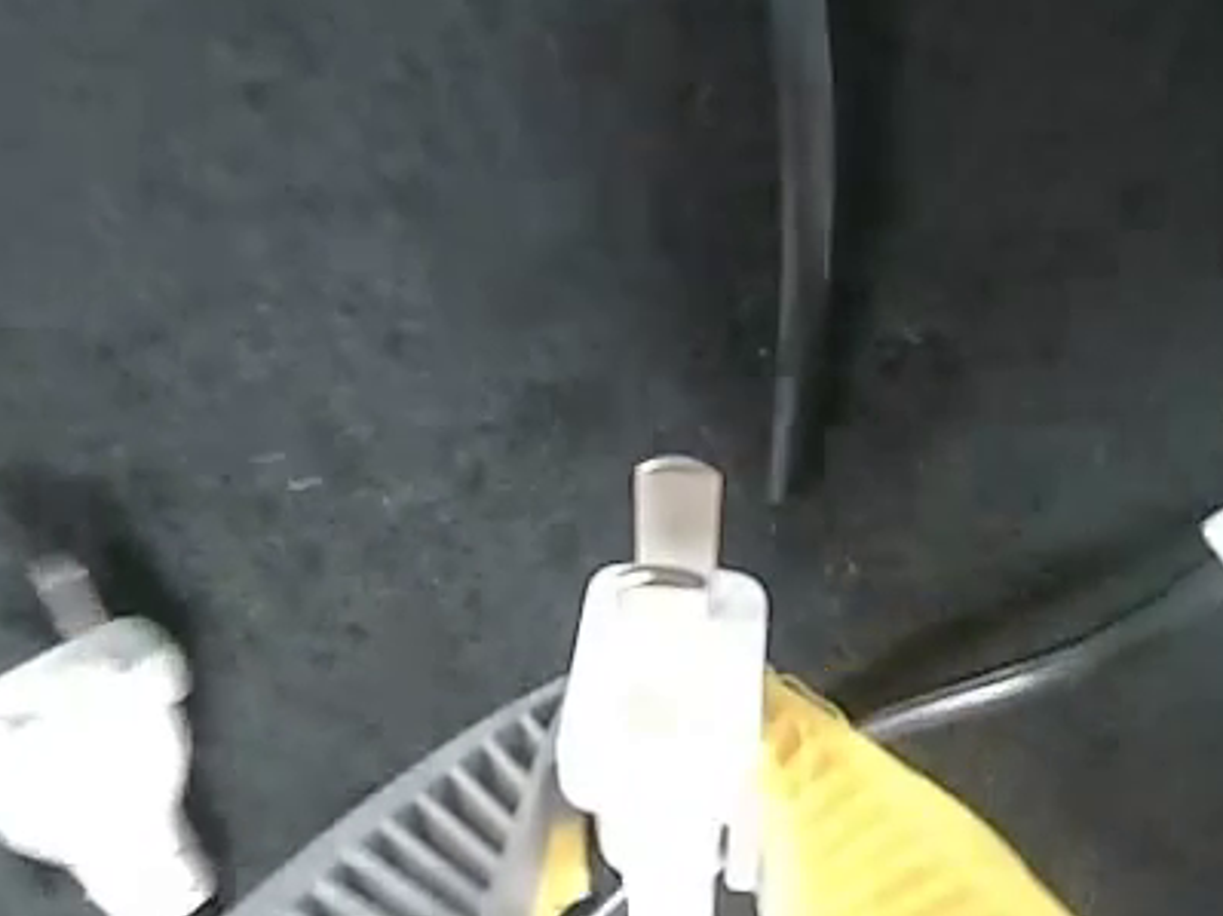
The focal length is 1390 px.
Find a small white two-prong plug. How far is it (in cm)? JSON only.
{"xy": [62, 752], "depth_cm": 14.6}
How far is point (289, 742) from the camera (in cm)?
16.4
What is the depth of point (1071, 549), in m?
0.152
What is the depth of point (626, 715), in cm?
11.5
